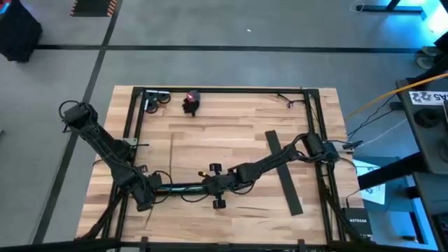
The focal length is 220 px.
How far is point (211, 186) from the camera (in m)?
0.788
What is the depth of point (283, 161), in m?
0.710
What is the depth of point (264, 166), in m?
0.746
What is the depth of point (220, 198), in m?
0.890
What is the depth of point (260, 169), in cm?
75.3
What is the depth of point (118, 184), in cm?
72.0
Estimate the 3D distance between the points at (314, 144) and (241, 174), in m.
0.263
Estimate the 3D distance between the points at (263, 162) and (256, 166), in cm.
3.0
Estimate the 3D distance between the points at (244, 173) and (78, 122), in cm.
57.0
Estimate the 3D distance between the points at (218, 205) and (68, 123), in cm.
58.7
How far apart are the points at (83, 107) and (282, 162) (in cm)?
65.5
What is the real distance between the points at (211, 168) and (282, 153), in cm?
32.6
